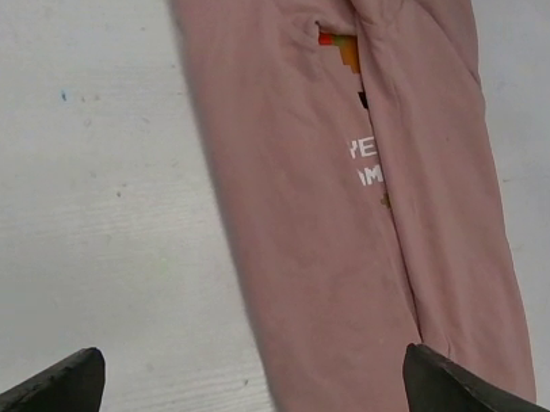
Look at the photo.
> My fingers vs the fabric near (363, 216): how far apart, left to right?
7 centimetres to the right, approximately.
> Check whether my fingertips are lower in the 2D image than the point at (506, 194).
Yes.
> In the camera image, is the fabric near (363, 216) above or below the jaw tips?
The fabric near (363, 216) appears above the jaw tips in the camera image.
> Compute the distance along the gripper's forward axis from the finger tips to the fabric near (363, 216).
Close to 20 centimetres.
